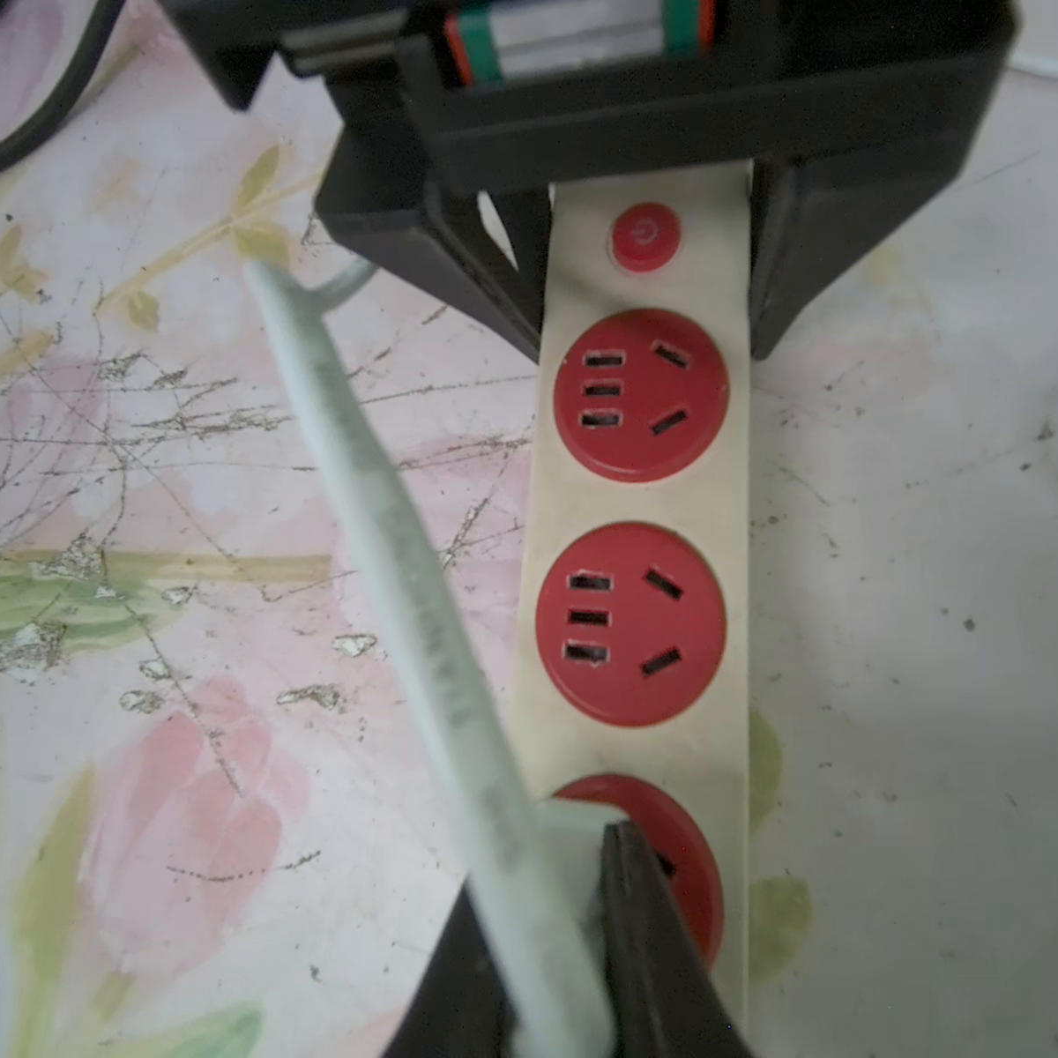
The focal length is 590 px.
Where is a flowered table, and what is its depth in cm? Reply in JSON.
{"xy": [998, 688], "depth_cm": 12.7}
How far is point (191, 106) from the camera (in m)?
0.226
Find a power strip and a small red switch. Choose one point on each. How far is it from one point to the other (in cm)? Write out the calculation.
Power strip: pixel (640, 502), depth: about 11.9 cm
Small red switch: pixel (643, 237), depth: about 13.3 cm
Gap across the image: about 5.6 cm
Depth gap = 13.3 - 11.9 = 1.4 cm
Distance = sqrt(gap across the image^2 + depth gap^2) = sqrt(5.6^2 + 1.4^2) = 5.8 cm
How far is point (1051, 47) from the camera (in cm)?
15.4
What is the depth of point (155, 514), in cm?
19.0
